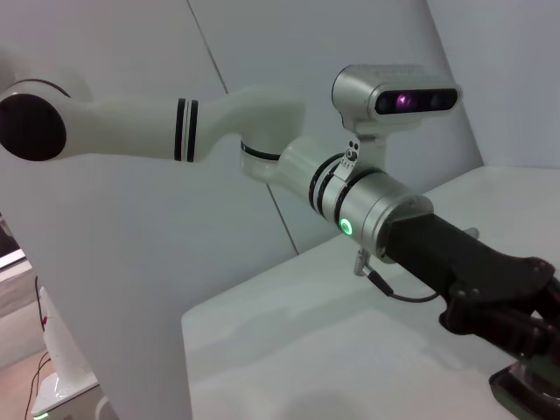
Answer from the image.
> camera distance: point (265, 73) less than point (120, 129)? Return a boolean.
False
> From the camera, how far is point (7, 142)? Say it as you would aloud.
Forty-five centimetres
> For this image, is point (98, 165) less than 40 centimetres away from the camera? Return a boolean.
False
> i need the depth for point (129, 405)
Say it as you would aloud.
Eighty-seven centimetres
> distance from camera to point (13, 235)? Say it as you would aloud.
Eighty centimetres
